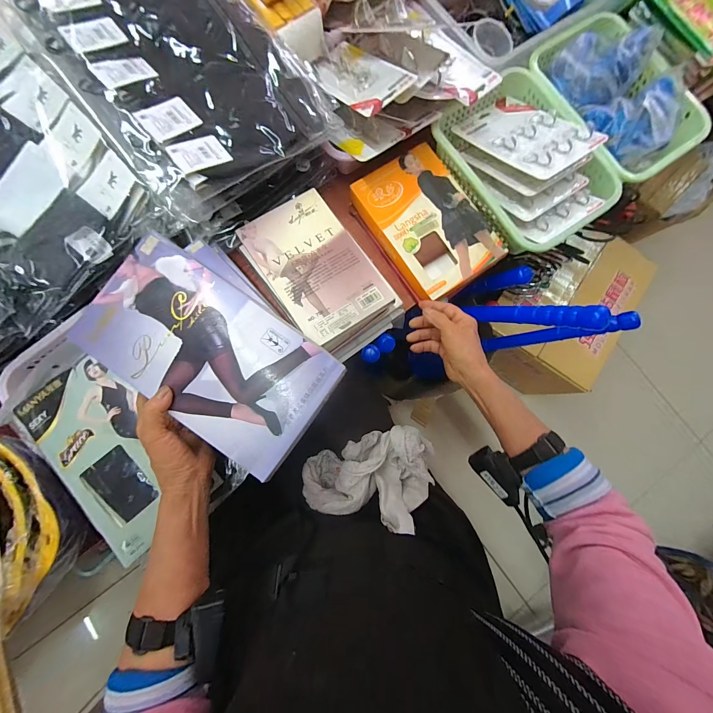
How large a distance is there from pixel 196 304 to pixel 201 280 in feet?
0.09

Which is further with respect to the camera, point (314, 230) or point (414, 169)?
point (414, 169)

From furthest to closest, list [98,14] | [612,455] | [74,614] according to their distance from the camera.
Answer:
[612,455] → [74,614] → [98,14]

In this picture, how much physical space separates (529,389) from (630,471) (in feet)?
1.91

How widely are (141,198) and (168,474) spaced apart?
370 millimetres

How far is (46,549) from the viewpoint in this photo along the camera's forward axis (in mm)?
367

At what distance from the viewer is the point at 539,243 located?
1.696 ft

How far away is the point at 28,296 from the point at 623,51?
104.5 cm

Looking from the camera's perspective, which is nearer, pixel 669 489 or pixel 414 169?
pixel 414 169

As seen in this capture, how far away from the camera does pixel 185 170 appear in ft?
1.33

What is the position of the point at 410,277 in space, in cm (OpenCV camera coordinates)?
(9.3, -13.8, 53.5)

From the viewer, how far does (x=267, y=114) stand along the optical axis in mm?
451

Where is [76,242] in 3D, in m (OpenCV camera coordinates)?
(-0.374, -0.152, 0.409)

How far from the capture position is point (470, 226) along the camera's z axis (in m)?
0.54

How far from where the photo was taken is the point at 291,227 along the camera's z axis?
0.48 metres

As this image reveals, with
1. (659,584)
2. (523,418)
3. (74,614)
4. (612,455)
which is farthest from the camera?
(612,455)

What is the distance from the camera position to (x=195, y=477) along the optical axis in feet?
1.10

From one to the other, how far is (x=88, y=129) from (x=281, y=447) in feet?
1.69

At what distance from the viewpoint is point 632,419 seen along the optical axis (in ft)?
3.65

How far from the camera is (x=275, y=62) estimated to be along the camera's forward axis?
0.46 m

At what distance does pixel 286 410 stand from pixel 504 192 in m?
0.54

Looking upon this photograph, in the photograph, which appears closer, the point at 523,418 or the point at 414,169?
the point at 523,418

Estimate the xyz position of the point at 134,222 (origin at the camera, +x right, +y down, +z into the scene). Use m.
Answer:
(-0.310, -0.187, 0.428)
